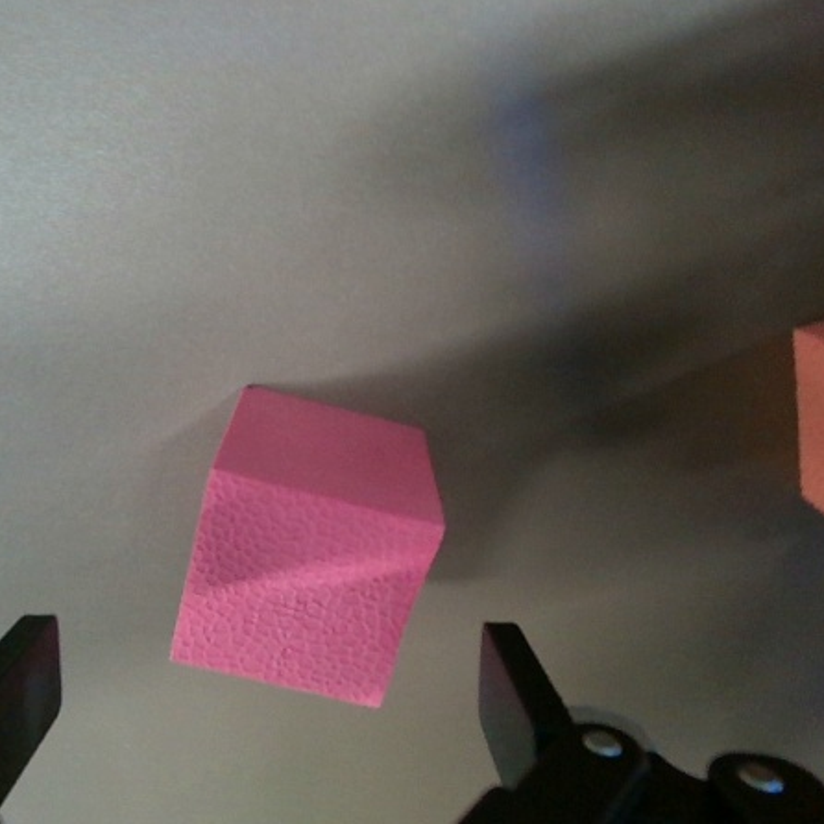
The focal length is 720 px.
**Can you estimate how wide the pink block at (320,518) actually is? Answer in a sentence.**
To grasp the pink block at (320,518), the gripper must open about 2.3 in.

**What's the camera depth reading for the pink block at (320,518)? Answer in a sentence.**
The scene depth at the pink block at (320,518) is 6.9 in.

